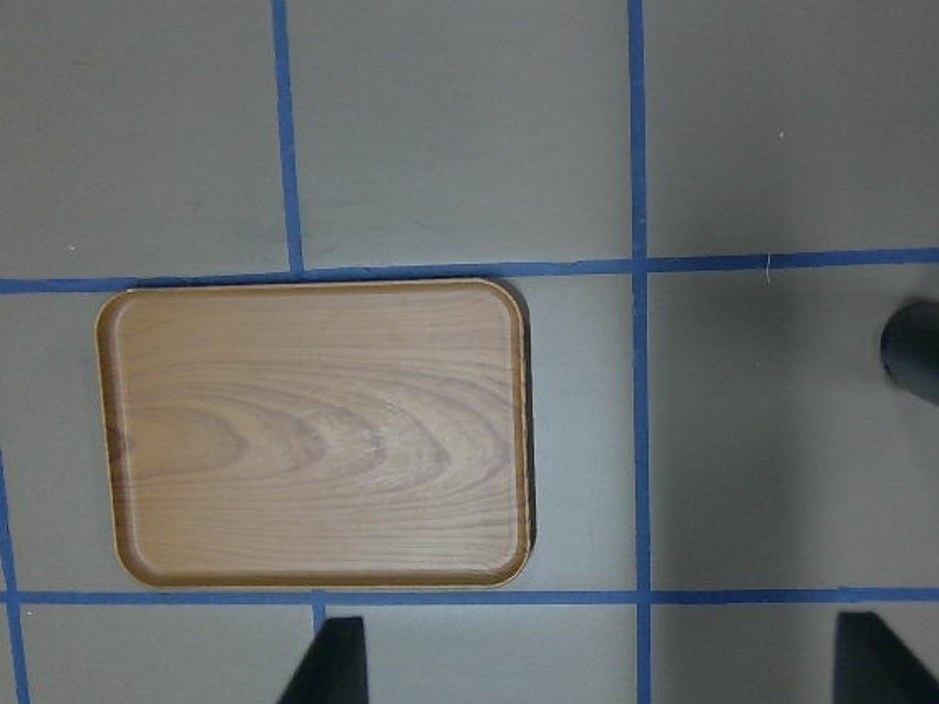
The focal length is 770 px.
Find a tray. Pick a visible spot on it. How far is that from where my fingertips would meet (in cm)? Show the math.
Where the fingertips would meet: at (594, 632), depth ≈ 16.0 cm
Tray: at (311, 435), depth ≈ 55.6 cm
Ahead = object depth − fingertip depth = 55.6 − 16.0 = 39.6 cm
Right of the fingertips ≈ -17.6 cm
Down from the fingertips ≈ 0.2 cm
Total distance = √(ahead² + right² + down²) = √(39.6² + (-17.6)² + 0.2²) = 43.3 cm
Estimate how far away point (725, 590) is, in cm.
55.4
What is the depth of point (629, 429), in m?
0.544
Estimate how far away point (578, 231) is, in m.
0.530
